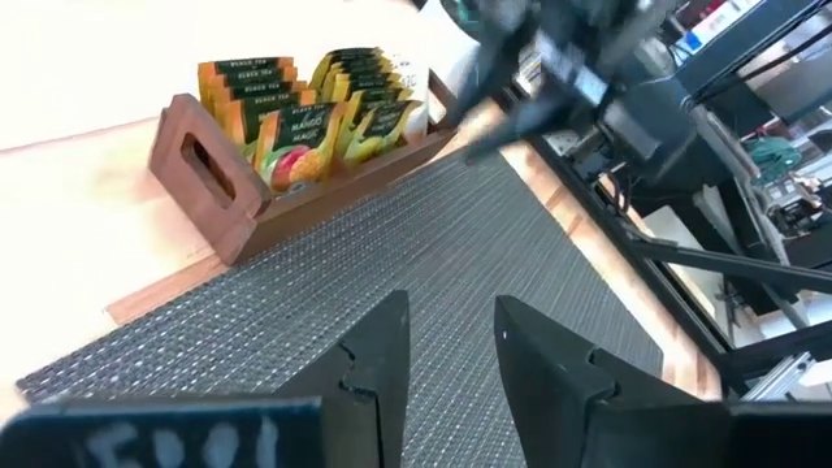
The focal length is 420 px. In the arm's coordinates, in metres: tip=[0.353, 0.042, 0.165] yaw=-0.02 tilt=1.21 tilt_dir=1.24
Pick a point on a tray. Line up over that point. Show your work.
Tray: at (260, 195)
Spot straight below the gripper: (232, 452)
Gap right in the picture: about -0.042 m (as if seen from straight overhead; perspective puts the point's pixel right of the landing spot)
Gap up in the picture: about 0.093 m
Picture right, in the arm's axes = (cos(yaw), sin(yaw)) = (cos(-0.02), sin(-0.02)) = (1.000, -0.020)
Picture up, in the arm's axes = (-sin(yaw), cos(yaw)) = (0.020, 1.000)
Move = gap right * picture right + gap up * picture up = -0.042 * (1.000, -0.020) + 0.093 * (0.020, 1.000) = (-0.040, 0.094) m
Goal = tip + move = (0.353, 0.042) + (-0.040, 0.094) = (0.313, 0.136) m
Length of the move = sqrt((-0.040)^2 + 0.094^2) = 0.102 m
Lined up already (within 0.02 m)? 0.102 >= 0.02, so no
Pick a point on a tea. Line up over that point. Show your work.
Tea: at (312, 111)
Spot straight below the gripper: (232, 452)
Gap right in the picture: about -0.036 m (as if seen from straight overhead; perspective puts the point's pixel right of the landing spot)
Gap up in the picture: about 0.153 m
Picture right, in the arm's axes = (cos(yaw), sin(yaw)) = (cos(-0.02), sin(-0.02)) = (1.000, -0.020)
Picture up, in the arm's axes = (-sin(yaw), cos(yaw)) = (0.020, 1.000)
Move = gap right * picture right + gap up * picture up = -0.036 * (1.000, -0.020) + 0.153 * (0.020, 1.000) = (-0.033, 0.154) m
Goal = tip + move = (0.353, 0.042) + (-0.033, 0.154) = (0.320, 0.196) m
Length of the move = sqrt((-0.033)^2 + 0.154^2) = 0.157 m
Lined up already (within 0.02 m)? 0.157 >= 0.02, so no
